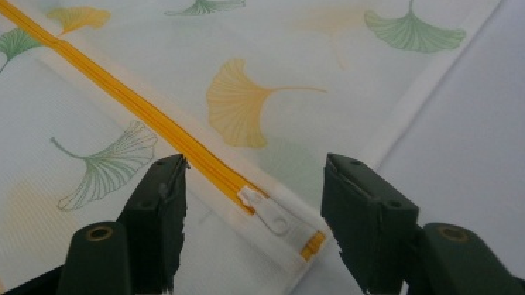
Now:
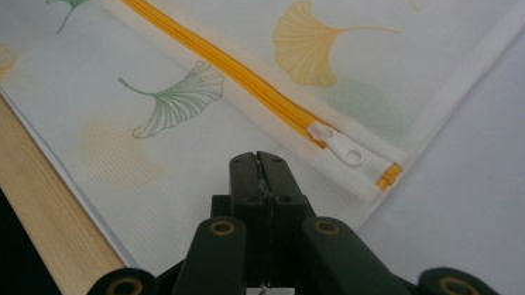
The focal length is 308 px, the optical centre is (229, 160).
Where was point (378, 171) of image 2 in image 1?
[303, 240]
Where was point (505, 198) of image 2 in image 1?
hidden
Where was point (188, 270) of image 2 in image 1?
on the gripper
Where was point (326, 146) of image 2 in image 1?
[255, 212]
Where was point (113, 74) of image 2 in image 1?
[45, 134]
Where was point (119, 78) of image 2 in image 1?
[50, 138]
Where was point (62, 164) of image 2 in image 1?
out of view
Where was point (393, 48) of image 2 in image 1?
[320, 108]
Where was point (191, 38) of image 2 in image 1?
[127, 96]
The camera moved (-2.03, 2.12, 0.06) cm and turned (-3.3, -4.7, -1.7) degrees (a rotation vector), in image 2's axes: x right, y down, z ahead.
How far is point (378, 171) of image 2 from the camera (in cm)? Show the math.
Same point in image 1: (303, 240)
Lens distortion: small
With the camera's turn undone = (303, 240) rotated by (3.3, 4.7, 1.7) degrees = (327, 225)
Disparity in y = 225 − 171 = 54 px
Pixels from centre = 225 − 160 = 65 px
Depth = (focal length × move down − pixels from centre × move ahead) ÷ disparity = (308 × 2.12 − 65 × 0.06) ÷ 54 = (652.96 − 3.9) ÷ 54 = 649.06 ÷ 54 = 12.0 cm
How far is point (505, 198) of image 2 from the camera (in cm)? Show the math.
Same point in image 1: hidden, so can't triangulate
Depth by eye ≈ 11.2 cm
